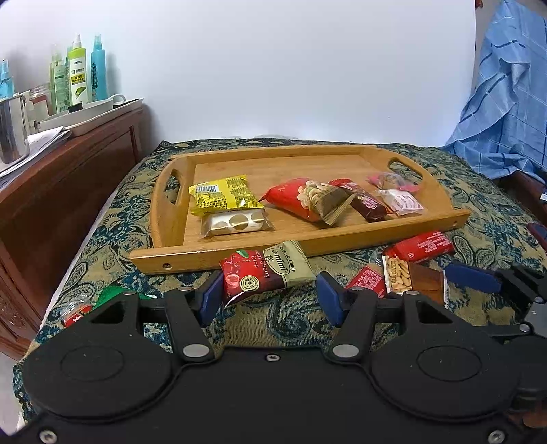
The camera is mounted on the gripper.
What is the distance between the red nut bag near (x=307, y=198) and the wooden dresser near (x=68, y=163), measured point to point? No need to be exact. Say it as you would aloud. Thirty-two centimetres.
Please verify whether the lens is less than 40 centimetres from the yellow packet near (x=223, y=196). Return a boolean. True
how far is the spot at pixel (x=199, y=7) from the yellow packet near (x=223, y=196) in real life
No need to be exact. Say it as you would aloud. Fifty-five centimetres.
